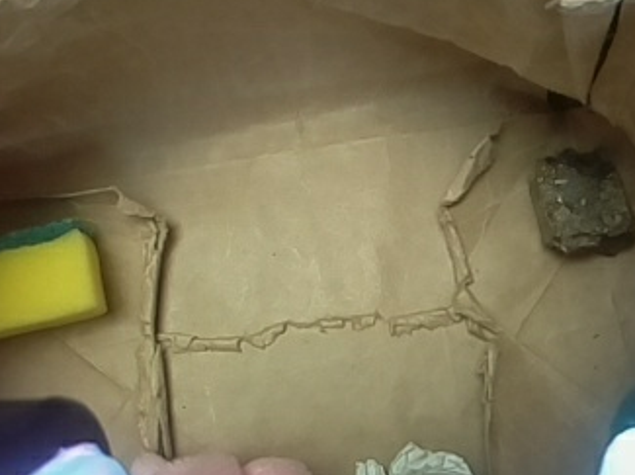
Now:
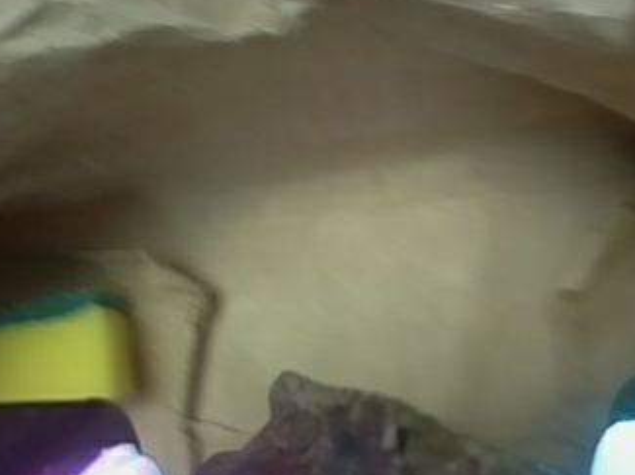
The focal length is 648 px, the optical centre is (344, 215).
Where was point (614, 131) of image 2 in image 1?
[481, 82]
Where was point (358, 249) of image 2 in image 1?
[288, 182]
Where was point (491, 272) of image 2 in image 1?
[394, 194]
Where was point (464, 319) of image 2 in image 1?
[375, 232]
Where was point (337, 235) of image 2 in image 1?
[270, 173]
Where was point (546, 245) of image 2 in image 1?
[435, 171]
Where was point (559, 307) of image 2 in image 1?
[445, 215]
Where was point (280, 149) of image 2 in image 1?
[220, 105]
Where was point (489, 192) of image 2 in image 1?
[389, 133]
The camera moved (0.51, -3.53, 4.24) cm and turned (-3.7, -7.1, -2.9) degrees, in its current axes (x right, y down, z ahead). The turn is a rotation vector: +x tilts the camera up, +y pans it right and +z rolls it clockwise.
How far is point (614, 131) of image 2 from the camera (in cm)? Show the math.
Same point in image 1: (481, 82)
Lens distortion: small
Corrected for the turn = (481, 82) rotated by (3.7, 7.1, 2.9) degrees = (579, 42)
Disparity in y = 42 − 131 = -89 px
Pixels from centre = 42 − 215 = -173 px
Depth = (focal length × move down − pixels from centre × move ahead) / disparity = (648 × (-3.53) − (-173) × 4.24) / (-89) = (-2287.44 − (-733.52)) / (-89) = -1553.92 / (-89) = 17.5 cm
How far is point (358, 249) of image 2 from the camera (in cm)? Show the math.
Same point in image 1: (288, 182)
Lens distortion: small
Corrected for the turn = (288, 182) rotated by (3.7, 7.1, 2.9) degrees = (371, 139)
Disparity in y = 139 − 249 = -110 px
Pixels from centre = 139 − 215 = -76 px
Depth = (focal length × move down − pixels from centre × move ahead) / disparity = (648 × (-3.53) − (-76) × 4.24) / (-110) = (-2287.44 − (-322.24)) / (-110) = -1965.2 / (-110) = 17.9 cm
